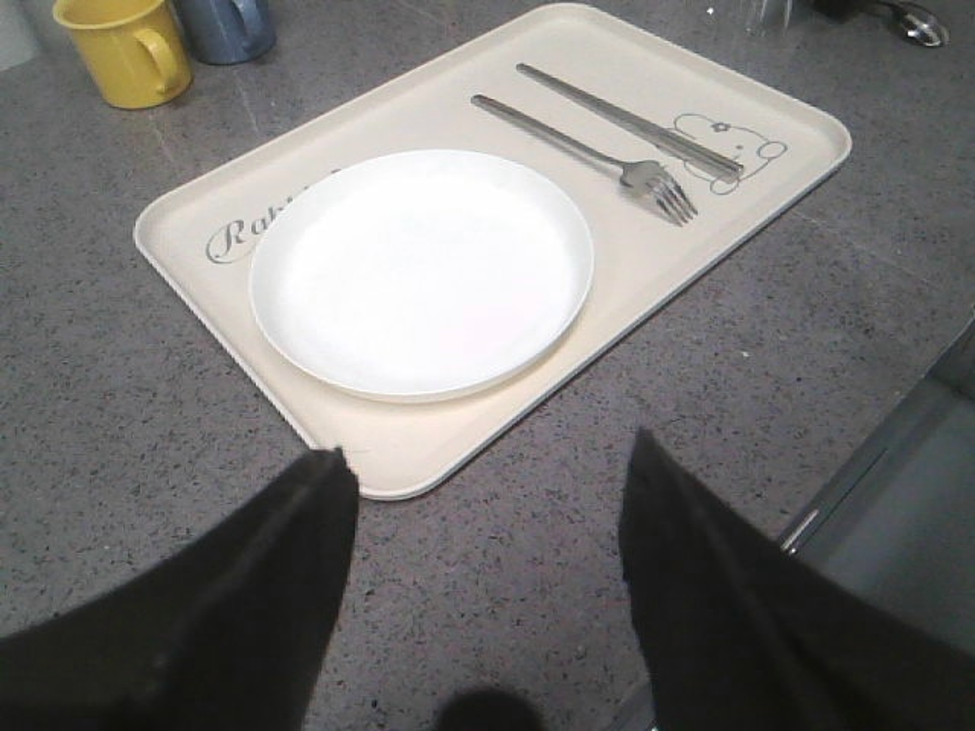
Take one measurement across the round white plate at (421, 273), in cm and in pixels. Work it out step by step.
True size ≈ 18.1 cm
Edges: (250, 274), (591, 274)
Apparent size = 591 − 250 = 341 px
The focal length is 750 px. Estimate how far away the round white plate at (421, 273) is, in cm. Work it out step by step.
Depth = focal length × true size ÷ apparent size = 750 × 18.1 ÷ 341 = 39.8 cm
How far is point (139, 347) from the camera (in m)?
0.399
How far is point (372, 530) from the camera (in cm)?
32.4
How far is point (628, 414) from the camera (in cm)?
35.3
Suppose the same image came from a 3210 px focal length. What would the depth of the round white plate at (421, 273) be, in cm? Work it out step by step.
Depth = focal length × true size ÷ apparent size = 3210 × 18.1 ÷ 341 = 170.4 cm
